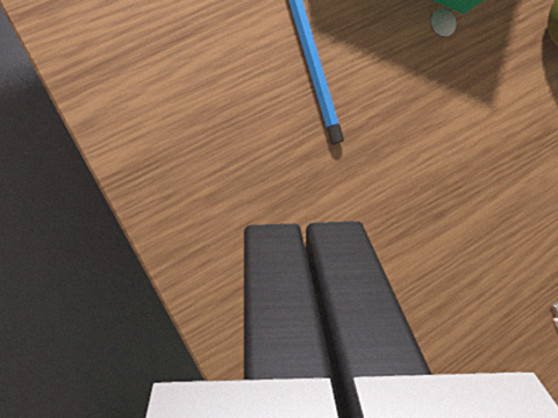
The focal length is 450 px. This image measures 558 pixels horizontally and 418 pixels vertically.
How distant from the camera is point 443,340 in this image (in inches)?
14.53

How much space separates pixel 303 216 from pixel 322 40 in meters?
0.139

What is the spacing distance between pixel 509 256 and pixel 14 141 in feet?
3.028

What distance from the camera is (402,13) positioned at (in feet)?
1.237

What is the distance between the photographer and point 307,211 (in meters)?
0.343

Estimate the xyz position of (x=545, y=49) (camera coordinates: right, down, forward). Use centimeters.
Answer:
(23.3, -14.0, 41.6)

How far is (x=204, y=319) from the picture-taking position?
315 mm

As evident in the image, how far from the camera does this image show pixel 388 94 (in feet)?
1.210

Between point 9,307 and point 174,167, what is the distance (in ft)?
2.550

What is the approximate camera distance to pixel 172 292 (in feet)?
1.018

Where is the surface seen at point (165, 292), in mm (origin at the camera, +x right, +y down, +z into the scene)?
(-79, 58, 309)

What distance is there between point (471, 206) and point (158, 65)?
271 millimetres

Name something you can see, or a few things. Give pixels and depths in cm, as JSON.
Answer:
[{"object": "coin", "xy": [443, 22], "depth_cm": 38.5}, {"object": "pencil", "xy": [316, 72], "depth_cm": 34.1}]

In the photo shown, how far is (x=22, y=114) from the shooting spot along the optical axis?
0.913m

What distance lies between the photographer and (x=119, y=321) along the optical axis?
945 mm
